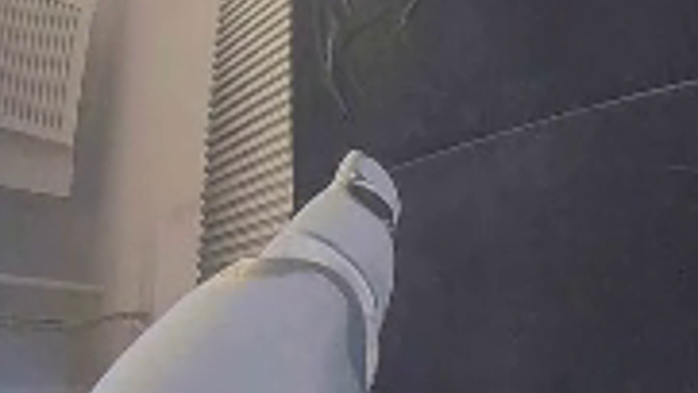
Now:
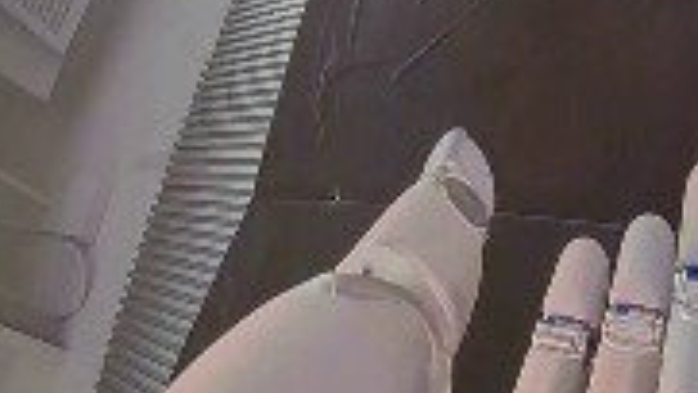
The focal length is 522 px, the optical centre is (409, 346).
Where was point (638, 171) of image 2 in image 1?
[685, 22]
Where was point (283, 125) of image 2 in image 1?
[303, 117]
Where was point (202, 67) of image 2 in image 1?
[208, 95]
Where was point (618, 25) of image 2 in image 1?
out of view
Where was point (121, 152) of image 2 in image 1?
[154, 211]
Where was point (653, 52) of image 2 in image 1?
out of view
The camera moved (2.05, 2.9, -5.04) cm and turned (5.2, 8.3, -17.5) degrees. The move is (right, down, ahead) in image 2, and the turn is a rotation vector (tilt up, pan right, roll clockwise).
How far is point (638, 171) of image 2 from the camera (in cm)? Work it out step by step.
In image 1: (685, 22)
Lens distortion: too large to triangulate
Estimated depth: about 70.7 cm
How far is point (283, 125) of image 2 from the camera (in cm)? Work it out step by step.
In image 1: (303, 117)
Lens distortion: too large to triangulate
Estimated depth: about 114.4 cm
